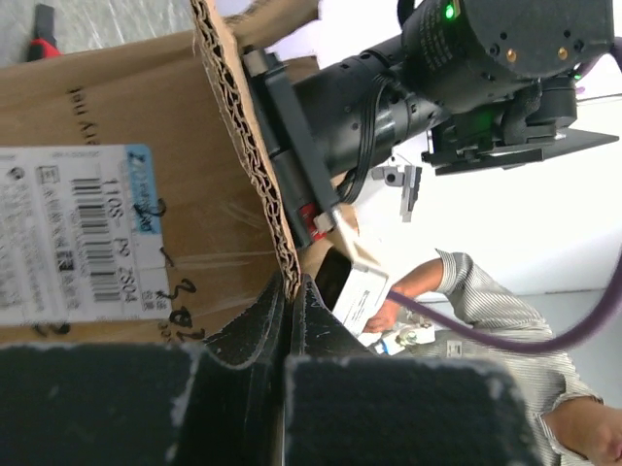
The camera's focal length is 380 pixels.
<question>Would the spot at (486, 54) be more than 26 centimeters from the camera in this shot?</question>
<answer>No.</answer>
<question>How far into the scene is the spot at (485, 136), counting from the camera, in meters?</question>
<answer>About 0.219 meters.</answer>
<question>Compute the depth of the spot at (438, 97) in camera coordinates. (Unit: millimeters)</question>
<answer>About 172 millimeters.</answer>
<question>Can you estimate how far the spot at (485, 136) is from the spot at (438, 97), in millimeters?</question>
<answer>About 64 millimeters.</answer>
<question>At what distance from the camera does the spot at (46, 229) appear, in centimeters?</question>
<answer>About 16.7 centimeters.</answer>
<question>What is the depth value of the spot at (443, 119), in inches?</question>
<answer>About 8.4 inches.</answer>
